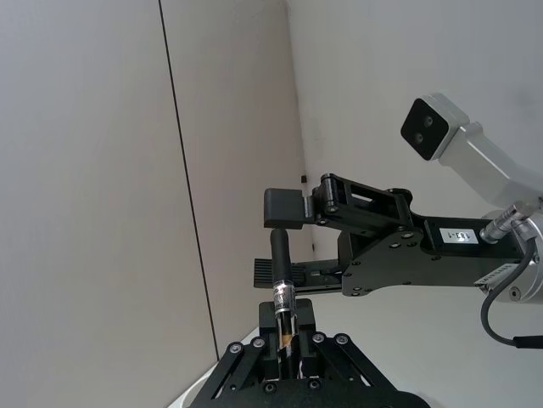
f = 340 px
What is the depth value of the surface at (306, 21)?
Looks like 75.5 cm.
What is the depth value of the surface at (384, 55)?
Looks like 68.7 cm.
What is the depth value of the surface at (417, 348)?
Looks like 50.8 cm.
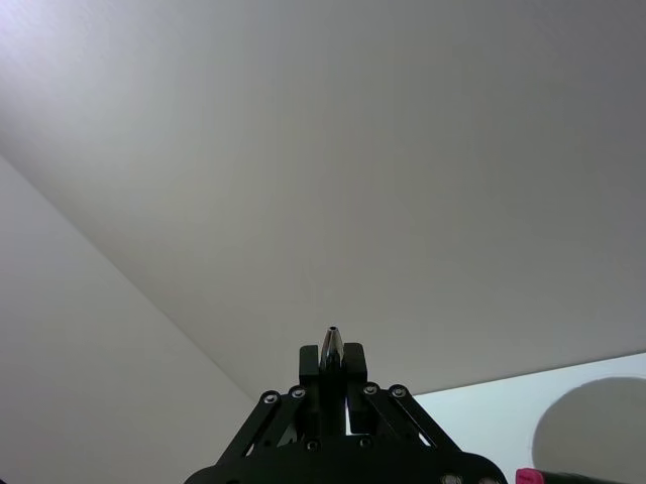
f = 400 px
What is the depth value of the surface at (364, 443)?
Looks like 10.8 cm.
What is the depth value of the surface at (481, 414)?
Looks like 45.6 cm.
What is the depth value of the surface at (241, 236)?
Looks like 53.2 cm.
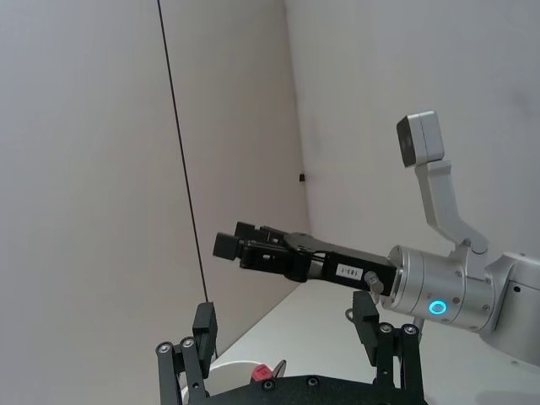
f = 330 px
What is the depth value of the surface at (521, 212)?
Looks like 62.3 cm.
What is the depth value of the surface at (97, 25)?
Looks like 38.1 cm.
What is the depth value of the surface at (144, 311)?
Looks like 41.9 cm.
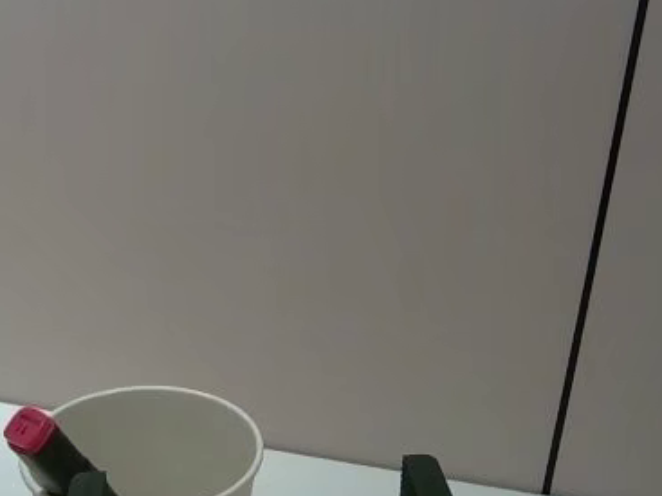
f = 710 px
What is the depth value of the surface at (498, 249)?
Looks like 38.9 cm.
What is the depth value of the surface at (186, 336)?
Looks like 43.9 cm.
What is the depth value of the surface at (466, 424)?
Looks like 42.6 cm.
